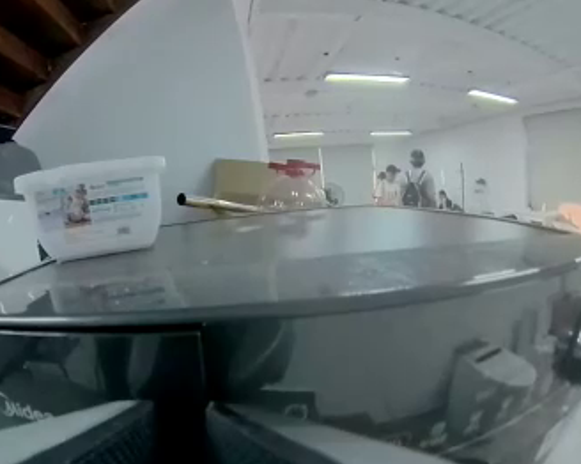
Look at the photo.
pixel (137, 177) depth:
0.24 meters
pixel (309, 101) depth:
4.33 meters
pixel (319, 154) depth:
5.30 meters
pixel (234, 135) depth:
1.54 meters
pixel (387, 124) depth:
4.91 meters
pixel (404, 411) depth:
0.12 meters
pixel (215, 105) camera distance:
1.47 meters
